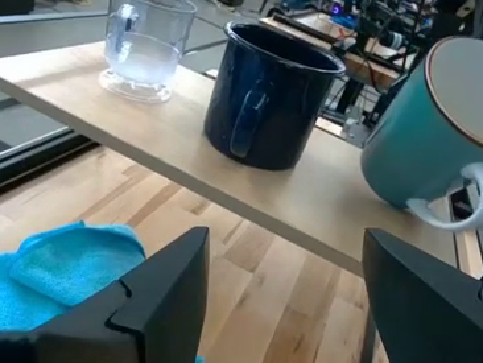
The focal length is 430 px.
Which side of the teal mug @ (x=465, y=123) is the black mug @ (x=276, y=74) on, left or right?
left

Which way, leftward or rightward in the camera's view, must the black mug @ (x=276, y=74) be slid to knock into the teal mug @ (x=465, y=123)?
rightward

